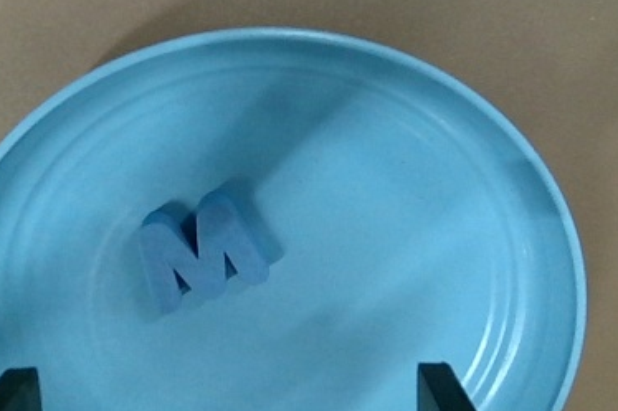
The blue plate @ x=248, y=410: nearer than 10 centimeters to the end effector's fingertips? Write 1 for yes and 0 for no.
1
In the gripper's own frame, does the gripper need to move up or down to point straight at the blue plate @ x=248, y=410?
down
